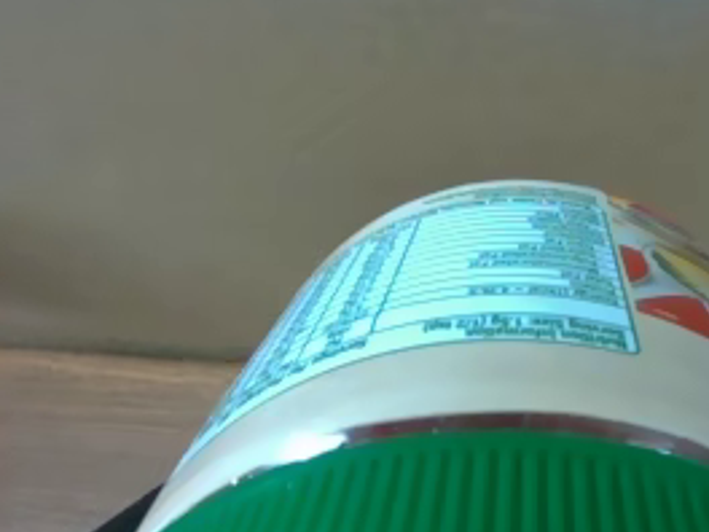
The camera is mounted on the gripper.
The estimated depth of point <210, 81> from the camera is 25 centimetres.
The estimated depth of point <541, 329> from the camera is 7 centimetres.
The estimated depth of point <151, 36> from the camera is 25 centimetres.
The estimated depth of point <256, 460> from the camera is 7 centimetres.
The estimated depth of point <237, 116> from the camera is 26 centimetres.
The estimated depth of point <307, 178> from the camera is 26 centimetres.
